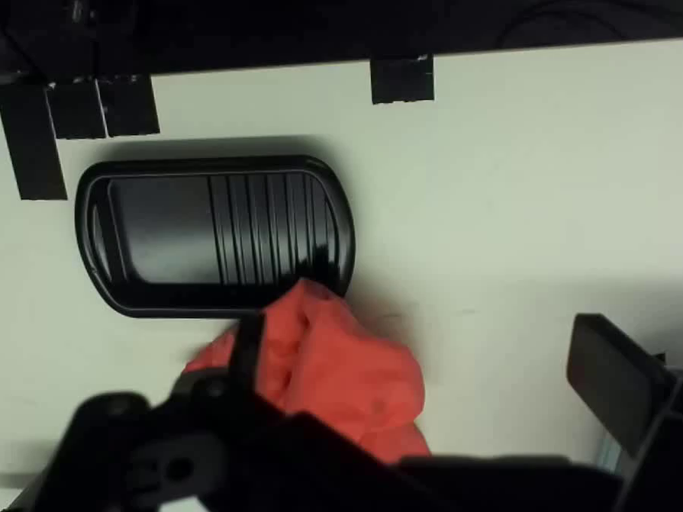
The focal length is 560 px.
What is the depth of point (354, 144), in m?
0.480
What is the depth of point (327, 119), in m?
0.475
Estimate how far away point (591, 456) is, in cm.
56.4
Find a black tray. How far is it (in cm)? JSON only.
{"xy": [207, 230], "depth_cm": 53.0}
